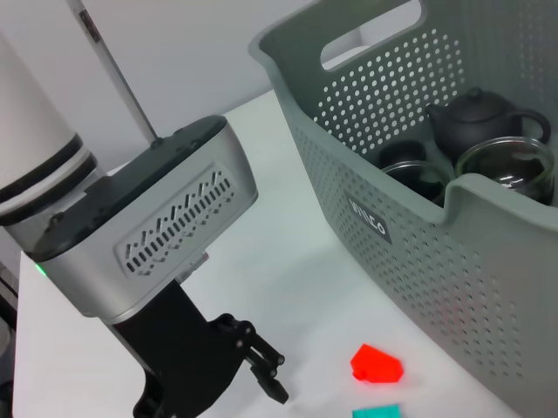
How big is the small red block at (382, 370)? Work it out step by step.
Real size ≈ 3.5 cm
Edge pixels: (353, 357), (399, 379)
Size in pixels = sqrt((399 - 353)^2 + (379 - 357)^2) = 51 px
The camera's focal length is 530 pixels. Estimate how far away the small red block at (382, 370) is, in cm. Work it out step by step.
Distance = focal length * real size / size in pixels = 530 * 3.5 / 51 = 36.4 cm
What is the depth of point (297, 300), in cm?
46.3
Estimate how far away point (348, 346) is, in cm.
40.9
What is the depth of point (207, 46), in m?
0.767
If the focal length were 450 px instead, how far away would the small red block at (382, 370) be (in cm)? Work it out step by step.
Distance = focal length * real size / size in pixels = 450 * 3.5 / 51 = 30.9 cm
